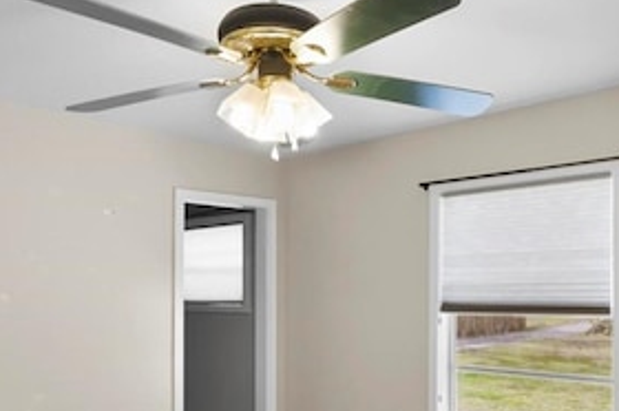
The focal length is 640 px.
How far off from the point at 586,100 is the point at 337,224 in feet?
5.15

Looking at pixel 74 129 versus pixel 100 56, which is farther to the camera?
pixel 74 129

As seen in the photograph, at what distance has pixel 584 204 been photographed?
2782 mm

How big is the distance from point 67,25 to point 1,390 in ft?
5.41

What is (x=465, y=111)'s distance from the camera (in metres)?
1.90

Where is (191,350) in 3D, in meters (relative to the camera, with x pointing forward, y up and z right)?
(4.64, -1.07, -0.85)

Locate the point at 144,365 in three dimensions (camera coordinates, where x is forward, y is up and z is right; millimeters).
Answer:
(3345, -853, -855)

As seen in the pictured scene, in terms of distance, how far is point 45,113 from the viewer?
316 cm

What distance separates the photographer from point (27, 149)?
10.1 feet

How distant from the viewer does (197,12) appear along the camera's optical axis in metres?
2.03

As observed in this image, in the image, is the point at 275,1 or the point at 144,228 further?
the point at 144,228

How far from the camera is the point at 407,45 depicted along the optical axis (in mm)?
2265

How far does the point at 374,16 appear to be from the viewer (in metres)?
1.31

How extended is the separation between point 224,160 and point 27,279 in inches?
50.8

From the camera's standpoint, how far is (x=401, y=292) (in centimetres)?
341

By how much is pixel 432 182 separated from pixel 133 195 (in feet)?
5.05

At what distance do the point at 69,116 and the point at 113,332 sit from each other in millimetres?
1069

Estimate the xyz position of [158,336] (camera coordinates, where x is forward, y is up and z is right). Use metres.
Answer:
(3.41, -0.71, -0.80)

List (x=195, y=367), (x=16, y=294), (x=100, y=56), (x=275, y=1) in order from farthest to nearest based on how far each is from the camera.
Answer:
1. (x=195, y=367)
2. (x=16, y=294)
3. (x=100, y=56)
4. (x=275, y=1)

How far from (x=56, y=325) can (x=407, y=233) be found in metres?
1.80

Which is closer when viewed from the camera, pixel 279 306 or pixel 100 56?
pixel 100 56

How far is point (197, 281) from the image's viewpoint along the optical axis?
4.63m

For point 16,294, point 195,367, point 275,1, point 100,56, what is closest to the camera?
point 275,1
